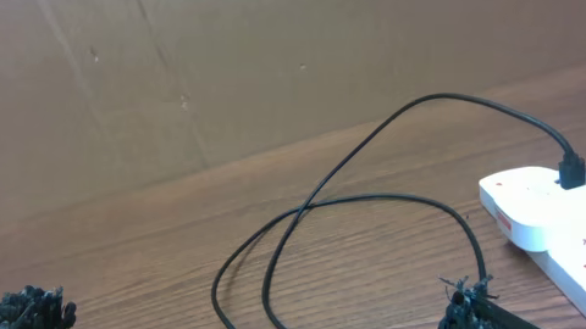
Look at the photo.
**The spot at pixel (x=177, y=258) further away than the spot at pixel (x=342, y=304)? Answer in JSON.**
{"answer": true}

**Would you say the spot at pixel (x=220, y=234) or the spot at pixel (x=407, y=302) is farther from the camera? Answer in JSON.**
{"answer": "spot at pixel (x=220, y=234)"}

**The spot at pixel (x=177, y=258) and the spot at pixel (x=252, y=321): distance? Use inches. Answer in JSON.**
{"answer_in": 5.9}

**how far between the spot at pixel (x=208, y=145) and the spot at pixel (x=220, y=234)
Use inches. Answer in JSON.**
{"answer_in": 8.5}

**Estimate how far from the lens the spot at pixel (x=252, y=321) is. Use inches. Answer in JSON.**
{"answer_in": 13.3}

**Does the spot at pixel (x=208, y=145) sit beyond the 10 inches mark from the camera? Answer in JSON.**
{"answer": true}

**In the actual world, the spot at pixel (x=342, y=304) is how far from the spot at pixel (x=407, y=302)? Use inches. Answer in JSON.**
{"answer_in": 2.0}

